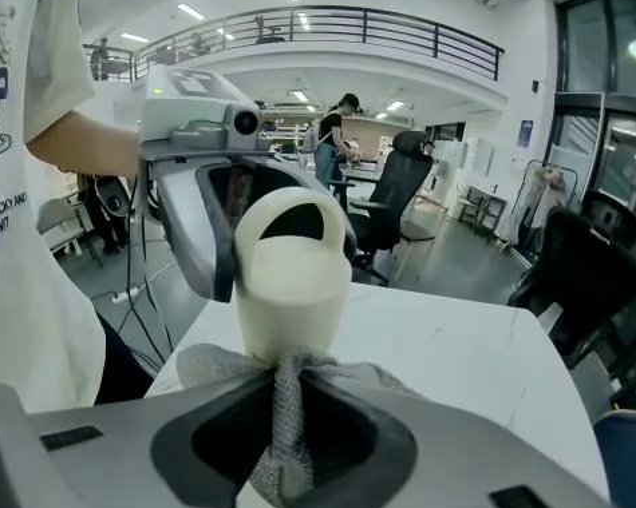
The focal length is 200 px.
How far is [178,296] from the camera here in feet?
4.130

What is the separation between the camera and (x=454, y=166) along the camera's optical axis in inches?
148.68

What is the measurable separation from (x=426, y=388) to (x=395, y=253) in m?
2.115

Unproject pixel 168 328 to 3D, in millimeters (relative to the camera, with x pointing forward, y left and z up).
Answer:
(1024, 951, -465)

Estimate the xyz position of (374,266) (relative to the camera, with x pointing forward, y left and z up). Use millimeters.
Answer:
(1930, -542, -118)

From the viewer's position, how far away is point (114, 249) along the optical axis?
1.616 m

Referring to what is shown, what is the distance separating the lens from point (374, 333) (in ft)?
0.958

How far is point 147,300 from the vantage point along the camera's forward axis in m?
1.146

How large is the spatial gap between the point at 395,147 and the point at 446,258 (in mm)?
1593

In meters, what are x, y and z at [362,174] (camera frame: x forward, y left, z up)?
(2.000, -0.454, 0.806)

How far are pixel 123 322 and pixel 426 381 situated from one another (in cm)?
161.3

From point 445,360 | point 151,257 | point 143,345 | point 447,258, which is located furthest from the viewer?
point 447,258

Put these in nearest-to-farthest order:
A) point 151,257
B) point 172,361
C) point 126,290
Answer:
point 172,361, point 126,290, point 151,257

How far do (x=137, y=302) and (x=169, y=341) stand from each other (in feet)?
1.570

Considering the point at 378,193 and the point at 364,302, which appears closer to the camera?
the point at 364,302

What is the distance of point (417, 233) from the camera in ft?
5.251

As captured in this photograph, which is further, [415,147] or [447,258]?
[447,258]

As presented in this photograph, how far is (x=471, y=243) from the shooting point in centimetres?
278.4

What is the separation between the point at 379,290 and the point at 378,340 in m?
0.111

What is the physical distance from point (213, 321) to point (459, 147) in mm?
5152

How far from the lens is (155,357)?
847 millimetres

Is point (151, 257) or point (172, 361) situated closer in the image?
point (172, 361)

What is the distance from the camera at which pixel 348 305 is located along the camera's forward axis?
0.335 m
